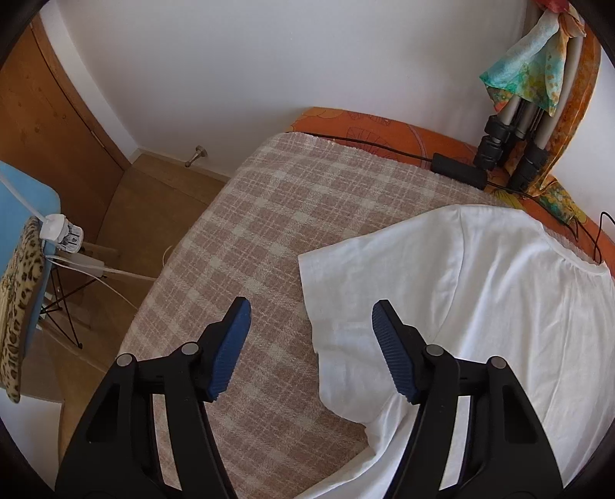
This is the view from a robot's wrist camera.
What's the camera's distance to the sleeve at (346,284)? 6.9 inches
Depth reading at point (251,261)? 7.8 inches
Which is closer: point (460,413), point (145,319)? point (460,413)
Let me check the distance from point (251,261) to the sleeve at (346,284). 3.2 inches
For this image, determine the depth of point (362,371). 5.6 inches
Tell me how far into the scene point (327,70) sits, measured from the camera. 10.1 inches
Can you tell how far point (248,147) is from the camera? 20.0 inches
If you stretched a string from point (501,320) straight to point (362,371), how long would it be? 4.7 inches
